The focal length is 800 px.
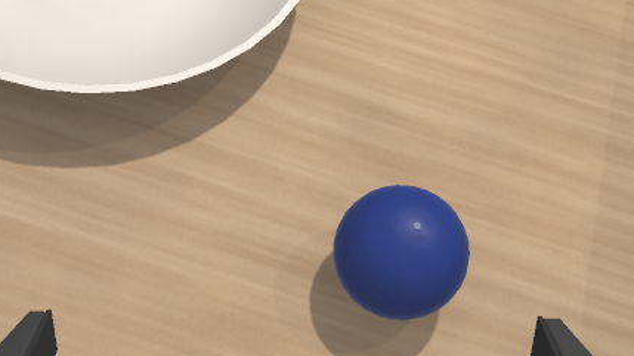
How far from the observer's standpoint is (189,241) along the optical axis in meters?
0.271

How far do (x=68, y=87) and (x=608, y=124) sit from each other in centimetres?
20.3

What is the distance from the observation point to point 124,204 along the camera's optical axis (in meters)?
0.273

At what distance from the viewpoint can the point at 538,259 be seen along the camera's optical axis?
287mm

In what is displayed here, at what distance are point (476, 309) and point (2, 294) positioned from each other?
157mm

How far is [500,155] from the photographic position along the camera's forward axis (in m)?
0.304

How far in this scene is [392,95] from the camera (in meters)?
0.309

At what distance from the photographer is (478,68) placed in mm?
321

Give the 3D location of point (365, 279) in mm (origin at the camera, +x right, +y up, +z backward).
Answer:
(14, -30, -240)

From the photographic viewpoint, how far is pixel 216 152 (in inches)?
11.31

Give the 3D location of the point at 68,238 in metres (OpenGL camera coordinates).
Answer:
(-0.083, -0.020, -0.265)

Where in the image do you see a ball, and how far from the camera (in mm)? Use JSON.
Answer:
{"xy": [401, 251], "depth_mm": 235}

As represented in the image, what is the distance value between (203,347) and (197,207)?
49 mm

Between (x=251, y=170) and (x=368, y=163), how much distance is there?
0.141ft

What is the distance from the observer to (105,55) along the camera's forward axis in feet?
0.957
